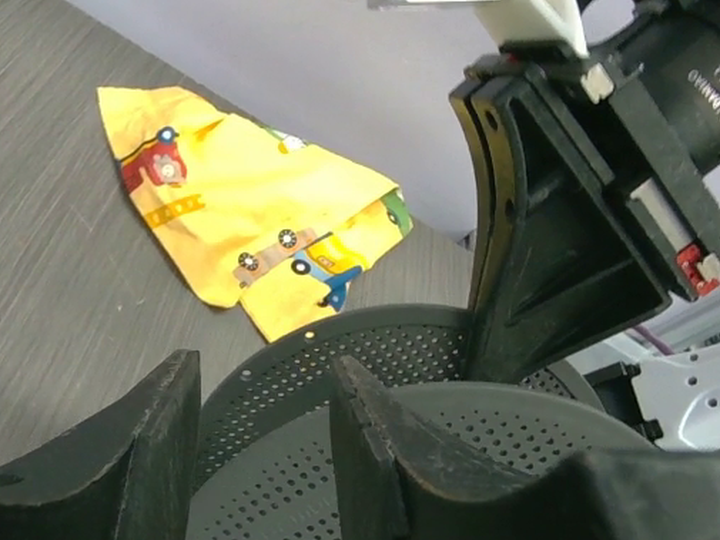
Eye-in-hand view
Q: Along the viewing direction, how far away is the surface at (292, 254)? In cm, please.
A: 55.0 centimeters
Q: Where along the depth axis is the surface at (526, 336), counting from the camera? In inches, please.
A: 9.6 inches
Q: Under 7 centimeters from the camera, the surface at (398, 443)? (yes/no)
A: no
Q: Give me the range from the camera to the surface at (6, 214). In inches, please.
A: 16.1 inches
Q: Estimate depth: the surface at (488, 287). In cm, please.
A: 23.9 centimeters
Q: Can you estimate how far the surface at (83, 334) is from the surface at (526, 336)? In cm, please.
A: 29.3 centimeters
